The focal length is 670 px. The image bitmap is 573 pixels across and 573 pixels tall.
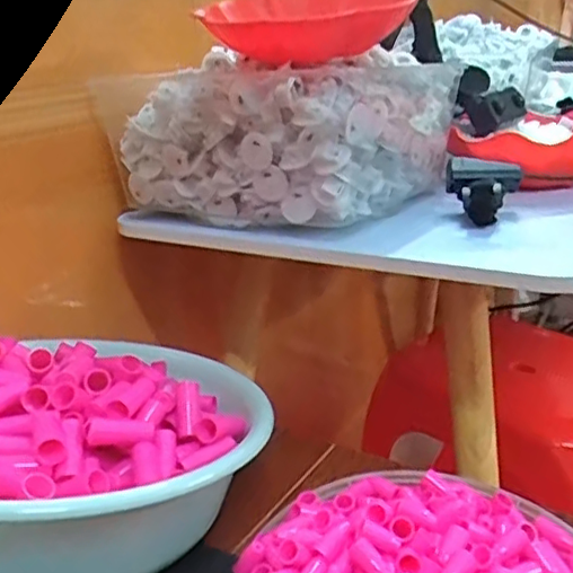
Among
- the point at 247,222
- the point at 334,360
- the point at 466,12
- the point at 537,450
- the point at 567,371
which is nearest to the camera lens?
the point at 247,222

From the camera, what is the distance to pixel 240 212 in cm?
62.2

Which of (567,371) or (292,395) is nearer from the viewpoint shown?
(567,371)

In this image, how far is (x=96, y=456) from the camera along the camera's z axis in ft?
1.48

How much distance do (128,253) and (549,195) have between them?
1.685 ft

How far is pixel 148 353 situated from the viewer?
60.7 cm

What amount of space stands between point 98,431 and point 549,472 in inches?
19.86

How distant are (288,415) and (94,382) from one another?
1252 mm

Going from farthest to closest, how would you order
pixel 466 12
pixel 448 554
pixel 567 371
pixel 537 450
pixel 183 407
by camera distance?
pixel 466 12, pixel 567 371, pixel 537 450, pixel 183 407, pixel 448 554

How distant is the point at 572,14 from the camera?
227.2 centimetres

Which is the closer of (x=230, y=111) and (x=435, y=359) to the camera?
(x=230, y=111)

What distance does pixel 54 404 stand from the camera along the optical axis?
0.46 meters

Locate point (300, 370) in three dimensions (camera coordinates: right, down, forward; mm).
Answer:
(35, 206, 1643)

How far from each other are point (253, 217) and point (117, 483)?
0.28 m

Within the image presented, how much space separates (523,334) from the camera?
90.8 cm

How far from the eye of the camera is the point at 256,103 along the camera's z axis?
55.6 centimetres

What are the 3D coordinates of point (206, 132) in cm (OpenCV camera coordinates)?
(-7.2, -13.9, 59.7)

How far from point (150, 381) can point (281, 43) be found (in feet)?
0.92

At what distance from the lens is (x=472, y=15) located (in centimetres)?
93.8

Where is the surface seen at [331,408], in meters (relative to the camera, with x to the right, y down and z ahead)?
(0.113, 0.312, 1.706)

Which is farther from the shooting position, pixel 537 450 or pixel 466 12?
pixel 466 12

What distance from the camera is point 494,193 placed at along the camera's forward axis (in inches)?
23.34

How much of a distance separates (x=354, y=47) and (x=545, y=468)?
1.590ft
